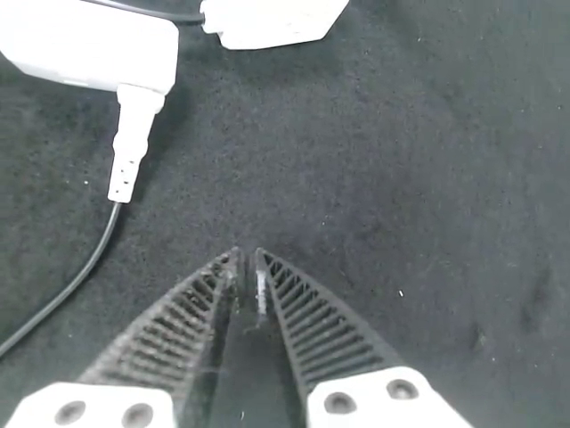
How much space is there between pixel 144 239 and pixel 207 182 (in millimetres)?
31

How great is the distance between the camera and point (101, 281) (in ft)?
0.451

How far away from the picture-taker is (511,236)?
0.211 m

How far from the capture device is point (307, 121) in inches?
6.82

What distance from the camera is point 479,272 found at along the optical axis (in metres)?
0.200

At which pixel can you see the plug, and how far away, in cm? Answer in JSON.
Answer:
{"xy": [132, 152], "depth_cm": 13.1}

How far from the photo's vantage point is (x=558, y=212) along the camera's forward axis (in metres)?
0.226

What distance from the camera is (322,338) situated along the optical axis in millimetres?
95

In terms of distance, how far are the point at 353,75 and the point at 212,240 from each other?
0.099m

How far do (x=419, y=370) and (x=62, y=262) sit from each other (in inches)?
5.99

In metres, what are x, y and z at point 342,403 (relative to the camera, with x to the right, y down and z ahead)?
(0.012, 0.038, 0.079)

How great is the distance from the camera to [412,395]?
0.080m

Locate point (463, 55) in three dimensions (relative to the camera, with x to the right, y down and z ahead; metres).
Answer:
(0.096, -0.079, 0.211)

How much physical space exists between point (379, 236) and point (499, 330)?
0.269ft

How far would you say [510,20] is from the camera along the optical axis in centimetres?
22.9

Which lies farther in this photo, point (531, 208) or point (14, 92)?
point (531, 208)

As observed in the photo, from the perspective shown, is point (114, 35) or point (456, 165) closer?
point (114, 35)

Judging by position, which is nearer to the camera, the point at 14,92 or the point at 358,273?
the point at 14,92
